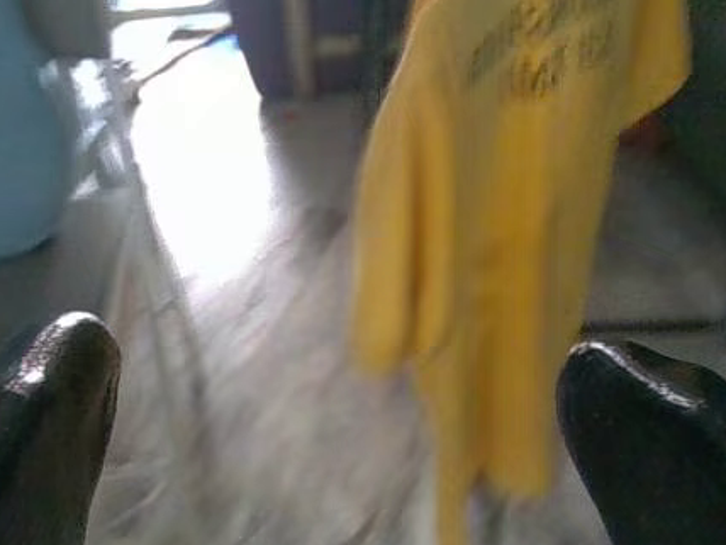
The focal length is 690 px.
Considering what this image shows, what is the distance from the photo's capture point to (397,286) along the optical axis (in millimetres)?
441

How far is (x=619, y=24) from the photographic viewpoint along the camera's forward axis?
53.2cm

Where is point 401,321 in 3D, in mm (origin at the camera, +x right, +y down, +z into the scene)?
(24, 32, 452)

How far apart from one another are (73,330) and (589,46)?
0.489 meters

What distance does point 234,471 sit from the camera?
0.991 meters

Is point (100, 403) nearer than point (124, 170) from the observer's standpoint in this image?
Yes

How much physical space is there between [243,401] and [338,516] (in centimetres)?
26.7

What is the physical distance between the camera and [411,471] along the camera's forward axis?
0.989 meters

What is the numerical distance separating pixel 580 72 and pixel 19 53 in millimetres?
529

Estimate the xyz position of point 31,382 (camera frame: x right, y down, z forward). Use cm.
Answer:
(-3.6, 1.2, 7.3)

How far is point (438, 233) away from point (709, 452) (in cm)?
35.9

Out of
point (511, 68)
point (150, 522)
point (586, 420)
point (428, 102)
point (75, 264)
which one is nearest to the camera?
point (586, 420)

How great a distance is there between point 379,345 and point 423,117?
15.0 centimetres

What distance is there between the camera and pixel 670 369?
8.7cm

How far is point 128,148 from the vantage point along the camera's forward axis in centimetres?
76.7

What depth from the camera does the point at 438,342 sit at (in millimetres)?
472

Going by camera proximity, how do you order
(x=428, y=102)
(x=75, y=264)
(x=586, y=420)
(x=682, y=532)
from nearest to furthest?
(x=682, y=532)
(x=586, y=420)
(x=428, y=102)
(x=75, y=264)

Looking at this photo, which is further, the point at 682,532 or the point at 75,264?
the point at 75,264

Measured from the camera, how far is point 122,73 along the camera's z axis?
758mm

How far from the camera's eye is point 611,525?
92 mm

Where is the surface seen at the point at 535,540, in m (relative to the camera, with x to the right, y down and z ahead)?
(0.223, 0.348, 0.903)

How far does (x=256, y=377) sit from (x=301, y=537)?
315mm

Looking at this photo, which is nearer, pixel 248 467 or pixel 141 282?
pixel 141 282
